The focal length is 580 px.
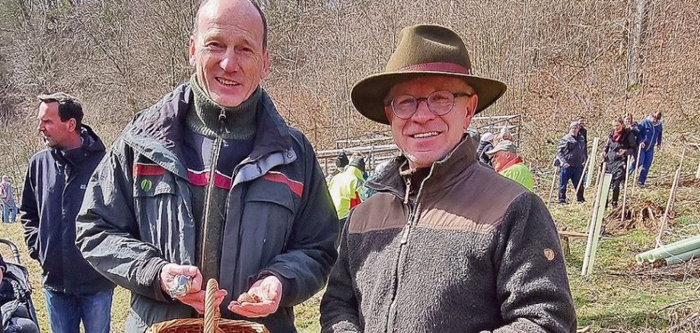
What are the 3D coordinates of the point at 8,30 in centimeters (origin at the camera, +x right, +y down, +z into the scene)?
(-1719, -688, 2920)

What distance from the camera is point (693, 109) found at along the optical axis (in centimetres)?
1719

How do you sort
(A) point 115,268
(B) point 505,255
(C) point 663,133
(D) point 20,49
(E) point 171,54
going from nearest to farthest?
(B) point 505,255 < (A) point 115,268 < (C) point 663,133 < (E) point 171,54 < (D) point 20,49

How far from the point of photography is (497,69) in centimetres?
2016

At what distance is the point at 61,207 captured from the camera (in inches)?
143

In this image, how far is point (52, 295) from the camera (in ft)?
12.1

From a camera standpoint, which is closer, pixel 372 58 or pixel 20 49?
pixel 372 58

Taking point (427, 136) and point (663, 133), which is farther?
point (663, 133)

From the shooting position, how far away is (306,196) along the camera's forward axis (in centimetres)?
202

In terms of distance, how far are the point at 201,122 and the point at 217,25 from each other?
340 mm

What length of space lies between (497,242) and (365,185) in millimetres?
495

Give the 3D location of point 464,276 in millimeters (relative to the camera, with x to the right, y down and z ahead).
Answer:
(297, 285, 1502)

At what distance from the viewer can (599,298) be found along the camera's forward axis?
6.63 meters

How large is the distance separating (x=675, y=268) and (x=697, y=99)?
12261mm

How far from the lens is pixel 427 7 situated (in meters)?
20.0

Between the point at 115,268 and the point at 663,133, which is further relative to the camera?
the point at 663,133

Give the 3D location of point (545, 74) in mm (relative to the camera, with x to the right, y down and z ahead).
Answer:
(6749, -3184, 19969)

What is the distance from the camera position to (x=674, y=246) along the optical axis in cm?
743

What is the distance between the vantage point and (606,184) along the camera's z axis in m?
6.84

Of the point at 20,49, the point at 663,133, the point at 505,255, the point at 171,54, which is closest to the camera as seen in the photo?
the point at 505,255

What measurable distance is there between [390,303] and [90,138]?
2868 mm

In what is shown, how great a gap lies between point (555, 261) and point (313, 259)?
0.82 meters

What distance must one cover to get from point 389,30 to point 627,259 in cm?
1414
